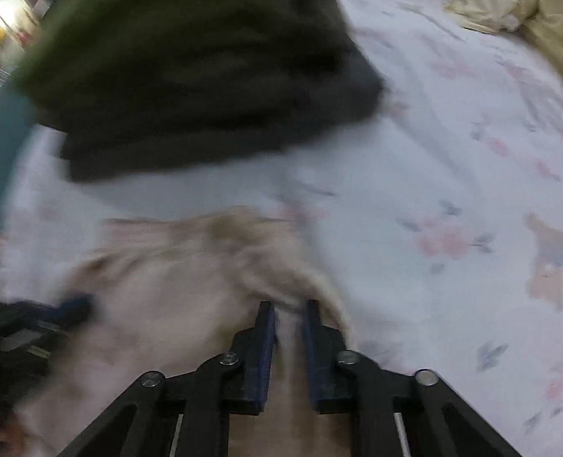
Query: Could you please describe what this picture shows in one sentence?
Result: A dark gripper is positioned over a crumpled beige cloth on pale flower-patterned fabric, with a folded dark green cloth behind it.
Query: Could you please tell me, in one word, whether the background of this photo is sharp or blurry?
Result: Blurry
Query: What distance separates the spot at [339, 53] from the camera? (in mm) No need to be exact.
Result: roughly 134 mm
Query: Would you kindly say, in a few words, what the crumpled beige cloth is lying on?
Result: A pale floral-patterned fabric
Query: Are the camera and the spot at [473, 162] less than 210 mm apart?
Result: yes
